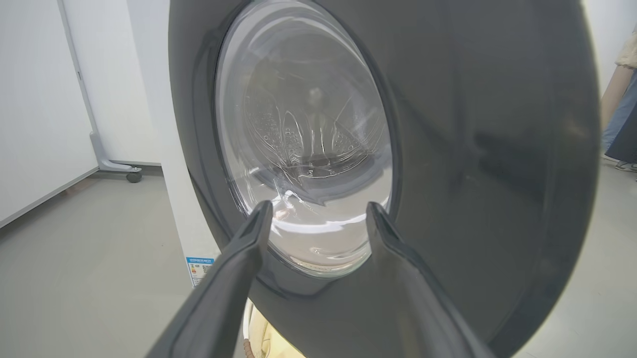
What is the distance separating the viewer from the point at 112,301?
0.584 meters

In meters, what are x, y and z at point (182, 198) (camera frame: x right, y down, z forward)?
(-0.268, 0.051, 0.480)

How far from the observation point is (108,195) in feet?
3.255

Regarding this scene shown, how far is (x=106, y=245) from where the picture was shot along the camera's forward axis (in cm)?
74.5

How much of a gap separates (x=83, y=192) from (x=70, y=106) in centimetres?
35.8

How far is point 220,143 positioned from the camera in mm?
402

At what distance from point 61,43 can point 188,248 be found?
1.001m

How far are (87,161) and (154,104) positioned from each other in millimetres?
945

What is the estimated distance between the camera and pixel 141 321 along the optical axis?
0.545 m

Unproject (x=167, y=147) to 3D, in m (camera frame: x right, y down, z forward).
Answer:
(-0.269, -0.045, 0.433)

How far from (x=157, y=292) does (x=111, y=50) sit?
93.4 cm

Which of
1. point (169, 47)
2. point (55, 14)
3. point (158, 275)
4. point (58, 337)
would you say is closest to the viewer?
point (169, 47)

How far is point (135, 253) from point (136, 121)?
624mm

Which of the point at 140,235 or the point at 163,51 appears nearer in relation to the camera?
the point at 163,51

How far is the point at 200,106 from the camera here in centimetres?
37.8

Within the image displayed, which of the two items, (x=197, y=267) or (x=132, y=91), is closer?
(x=197, y=267)

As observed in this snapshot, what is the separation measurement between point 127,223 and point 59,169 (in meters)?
0.369

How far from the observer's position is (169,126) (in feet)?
1.362

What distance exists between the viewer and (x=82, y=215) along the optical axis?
0.867 m

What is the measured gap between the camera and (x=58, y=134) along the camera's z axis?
88.0 centimetres

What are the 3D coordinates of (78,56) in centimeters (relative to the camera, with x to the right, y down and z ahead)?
(-95.3, -46.4, 92.4)

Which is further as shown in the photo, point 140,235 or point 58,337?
point 140,235

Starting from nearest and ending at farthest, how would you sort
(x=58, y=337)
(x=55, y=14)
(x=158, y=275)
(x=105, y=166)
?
(x=58, y=337), (x=158, y=275), (x=55, y=14), (x=105, y=166)
